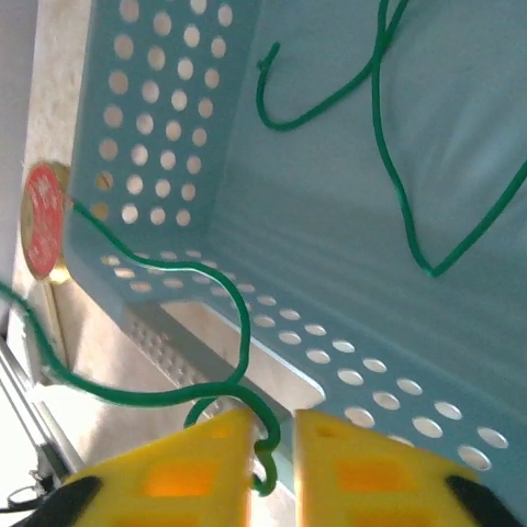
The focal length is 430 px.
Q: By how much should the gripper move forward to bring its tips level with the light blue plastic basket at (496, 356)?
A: ~2.1 in
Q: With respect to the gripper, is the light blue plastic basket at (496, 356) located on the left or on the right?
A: right
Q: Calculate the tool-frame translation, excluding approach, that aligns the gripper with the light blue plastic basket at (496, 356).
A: right 3.1 in, then down 0.8 in
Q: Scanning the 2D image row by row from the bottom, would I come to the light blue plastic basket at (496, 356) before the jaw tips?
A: no
